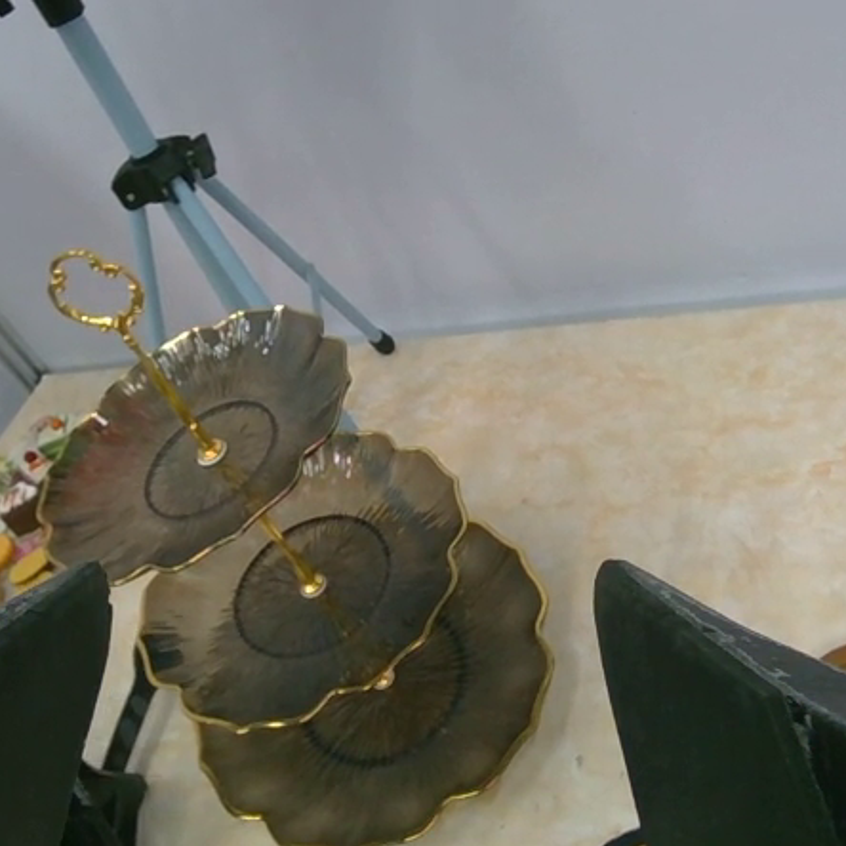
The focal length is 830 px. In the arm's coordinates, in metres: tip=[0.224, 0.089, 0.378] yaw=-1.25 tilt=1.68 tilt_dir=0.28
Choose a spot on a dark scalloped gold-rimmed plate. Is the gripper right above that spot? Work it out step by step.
Dark scalloped gold-rimmed plate: pixel (347, 780)
Going straight down, the gripper lands: below the image
Gap right in the image ~ -0.143 m
Gap up in the image ~ 0.144 m
Image right, in the arm's axes = (cos(yaw), sin(yaw)) = (cos(-1.25), sin(-1.25)) = (0.315, -0.949)
Image up, in the arm's axes = (-sin(yaw), cos(yaw)) = (0.949, 0.315)
Move = gap right * image right + gap up * image up = -0.143 * (0.315, -0.949) + 0.144 * (0.949, 0.315) = (0.092, 0.181) m
Target = tip + move = (0.224, 0.089) + (0.092, 0.181) = (0.316, 0.270) m
Length of the move = sqrt(0.092**2 + 0.181**2) = 0.203 m
Lined up (within 0.02 m)? 0.203 >= 0.02, so no
